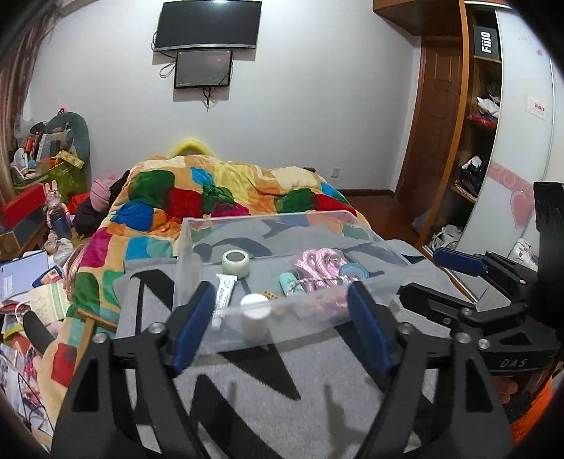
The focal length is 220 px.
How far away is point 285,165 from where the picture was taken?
5.991 ft

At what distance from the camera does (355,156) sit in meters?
2.002

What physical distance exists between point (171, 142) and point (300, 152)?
1.071 m

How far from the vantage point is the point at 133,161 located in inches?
52.27

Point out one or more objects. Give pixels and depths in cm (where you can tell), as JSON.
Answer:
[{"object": "colourful quilt", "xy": [211, 198], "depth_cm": 72.1}, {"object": "white tube", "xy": [224, 287], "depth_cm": 25.3}, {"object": "white-capped bottle", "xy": [254, 314], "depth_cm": 16.8}, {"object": "mint case", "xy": [292, 284], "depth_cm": 26.7}, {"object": "wardrobe", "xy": [476, 124]}, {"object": "clear plastic box", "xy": [190, 247]}]

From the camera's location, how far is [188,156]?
0.758 m

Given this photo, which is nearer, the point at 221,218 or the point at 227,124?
the point at 221,218

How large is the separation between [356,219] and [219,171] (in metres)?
0.629

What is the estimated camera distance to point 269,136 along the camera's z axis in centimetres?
163.4

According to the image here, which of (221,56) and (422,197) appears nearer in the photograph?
(221,56)

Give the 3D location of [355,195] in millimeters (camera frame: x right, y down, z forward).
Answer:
(799, -362, 2271)

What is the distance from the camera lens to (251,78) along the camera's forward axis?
1321 mm

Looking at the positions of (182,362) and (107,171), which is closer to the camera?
(182,362)

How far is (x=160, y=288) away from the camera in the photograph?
0.813ft

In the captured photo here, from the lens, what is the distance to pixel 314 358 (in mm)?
192

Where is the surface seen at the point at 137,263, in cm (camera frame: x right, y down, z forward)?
(-32.1, 7.7, 39.8)

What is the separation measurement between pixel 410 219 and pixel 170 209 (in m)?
2.119

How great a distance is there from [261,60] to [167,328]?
175.3cm
